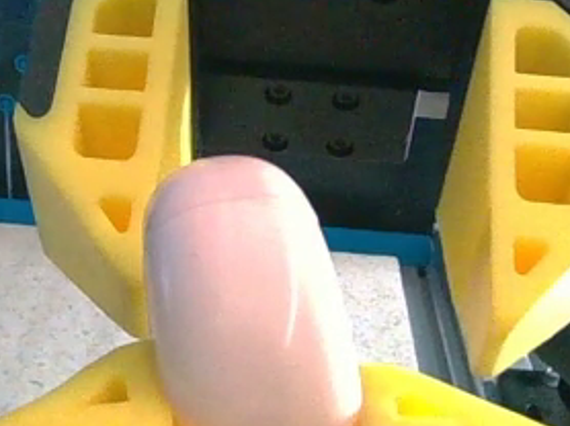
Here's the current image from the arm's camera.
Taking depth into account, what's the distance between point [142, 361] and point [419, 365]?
523 millimetres

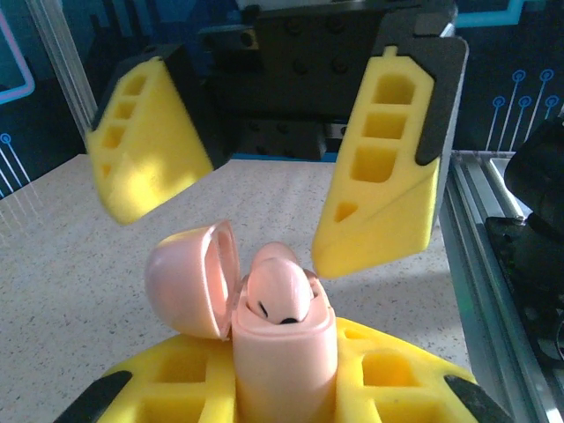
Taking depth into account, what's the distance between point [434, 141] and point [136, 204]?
105 millimetres

